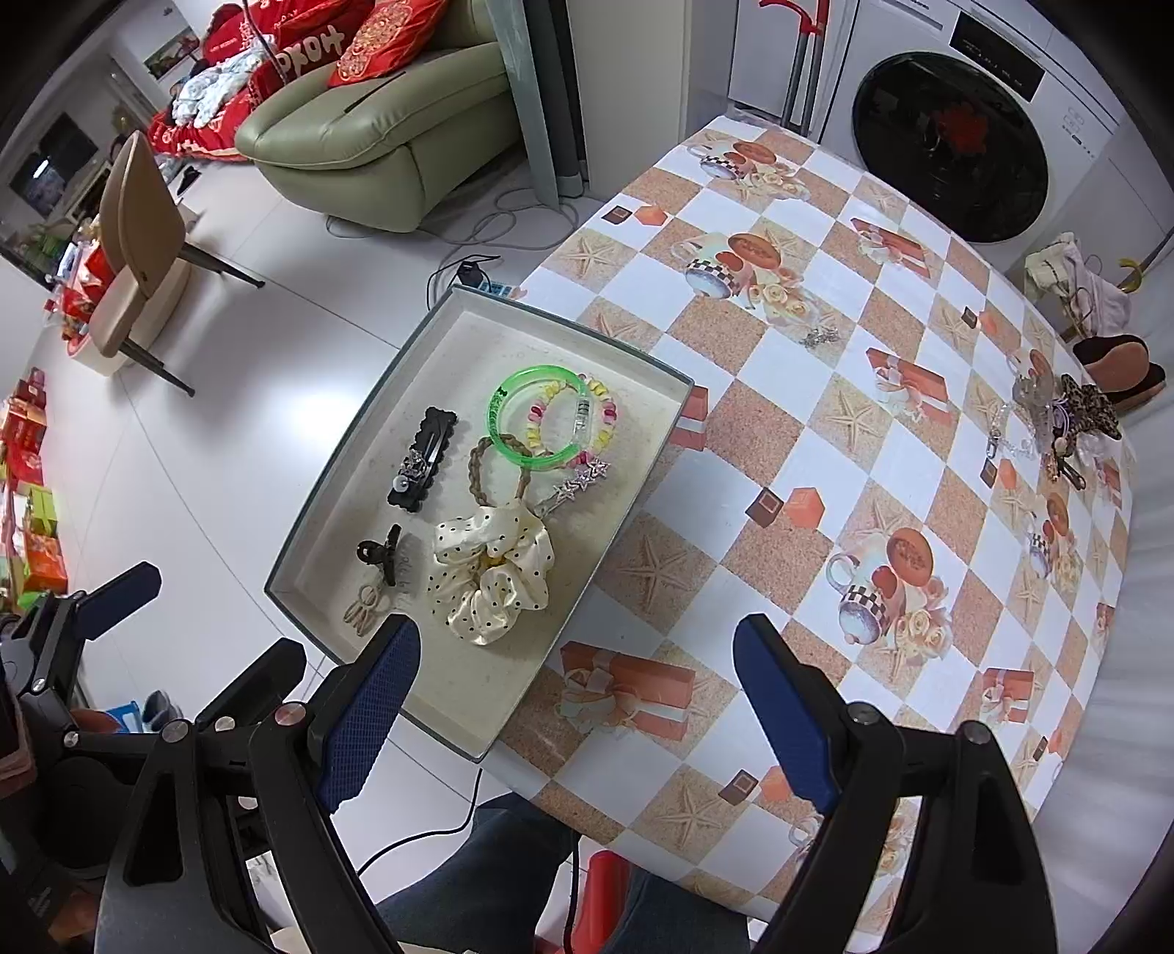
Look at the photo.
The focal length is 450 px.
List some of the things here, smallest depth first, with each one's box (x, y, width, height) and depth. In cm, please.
- white tray: [266, 286, 426, 474], 28.9 cm
- black hair clip: [357, 525, 44, 61], 30.1 cm
- black hair clip: [387, 407, 70, 105], 31.6 cm
- beaded bracelet: [526, 374, 91, 93], 31.6 cm
- green bracelet: [486, 365, 105, 105], 32.0 cm

